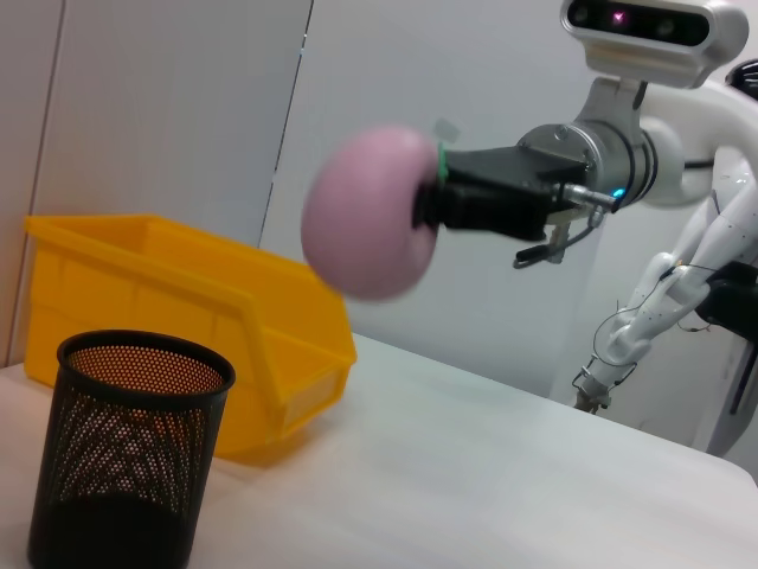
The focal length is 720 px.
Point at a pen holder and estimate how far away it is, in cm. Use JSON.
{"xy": [128, 451], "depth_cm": 32.7}
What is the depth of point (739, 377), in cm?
200.0
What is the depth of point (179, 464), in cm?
34.0
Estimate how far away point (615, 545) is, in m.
0.52
